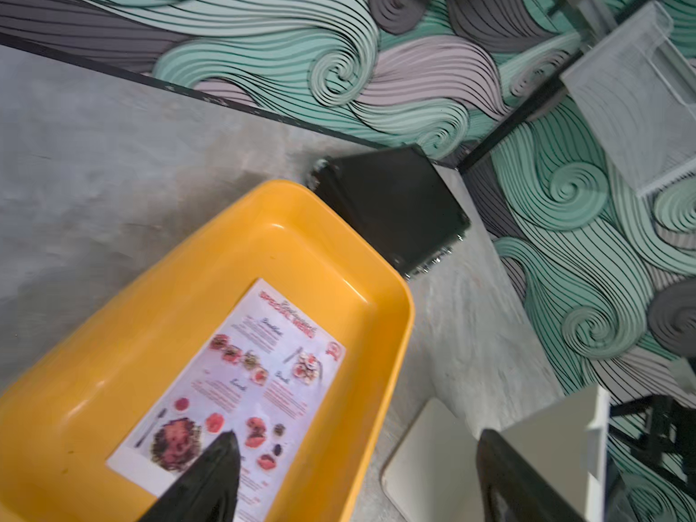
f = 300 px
Query: Need depth of pixel (364, 451) from the camera.
Result: 0.281 meters.
Query: Need depth of pixel (666, 262) from the camera.
Result: 0.552 meters.
Query: Need depth of pixel (249, 232) from the camera.
Result: 0.393 meters.
